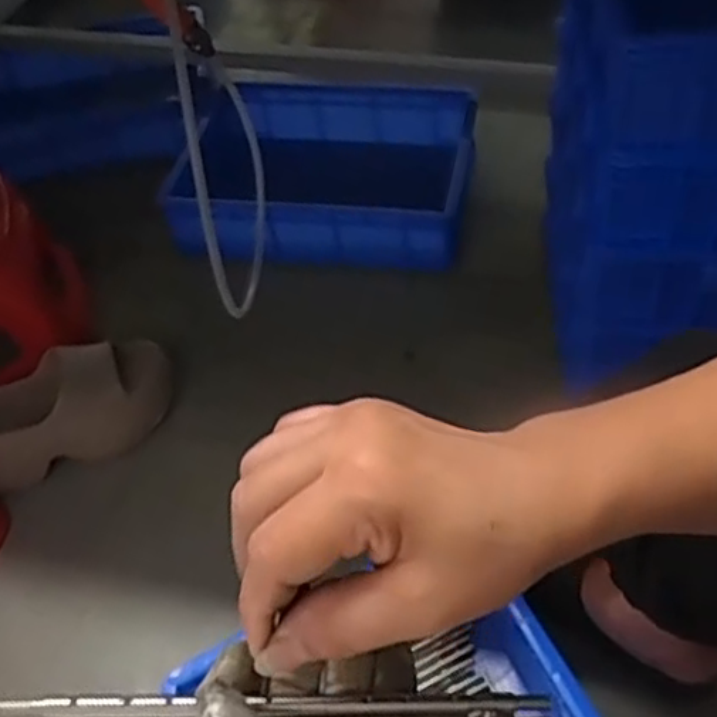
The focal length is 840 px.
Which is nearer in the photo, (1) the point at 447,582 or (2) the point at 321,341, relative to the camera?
(1) the point at 447,582

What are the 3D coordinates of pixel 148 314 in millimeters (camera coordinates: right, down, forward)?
(-258, -57, 1052)

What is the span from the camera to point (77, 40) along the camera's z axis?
4.591 ft

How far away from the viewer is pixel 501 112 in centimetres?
133.5

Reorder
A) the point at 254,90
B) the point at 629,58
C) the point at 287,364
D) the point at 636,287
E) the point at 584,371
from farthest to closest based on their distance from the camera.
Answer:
the point at 254,90 → the point at 287,364 → the point at 584,371 → the point at 636,287 → the point at 629,58

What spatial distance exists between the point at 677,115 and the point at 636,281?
18.1 cm

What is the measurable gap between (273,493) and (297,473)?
11 mm

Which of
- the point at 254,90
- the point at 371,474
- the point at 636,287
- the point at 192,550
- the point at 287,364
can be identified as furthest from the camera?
the point at 254,90

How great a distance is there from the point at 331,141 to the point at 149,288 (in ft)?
1.455

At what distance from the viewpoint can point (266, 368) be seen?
103.2 cm

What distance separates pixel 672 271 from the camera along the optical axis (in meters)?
0.696

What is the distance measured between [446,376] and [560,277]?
20.4cm

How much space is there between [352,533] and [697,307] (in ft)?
1.868

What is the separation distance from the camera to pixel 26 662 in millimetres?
884

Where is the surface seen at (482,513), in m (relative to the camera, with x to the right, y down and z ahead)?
(0.041, 0.049, 0.278)

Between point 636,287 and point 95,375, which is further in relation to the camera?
point 95,375

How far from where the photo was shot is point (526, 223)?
1.130 metres

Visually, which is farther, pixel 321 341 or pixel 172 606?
pixel 321 341

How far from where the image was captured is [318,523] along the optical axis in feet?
0.900

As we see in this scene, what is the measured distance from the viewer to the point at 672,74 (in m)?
0.539

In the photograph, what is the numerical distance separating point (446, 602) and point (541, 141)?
1.186m

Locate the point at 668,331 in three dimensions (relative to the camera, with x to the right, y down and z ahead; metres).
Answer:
(0.289, -0.026, 0.769)

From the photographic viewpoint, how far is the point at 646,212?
63.0 cm
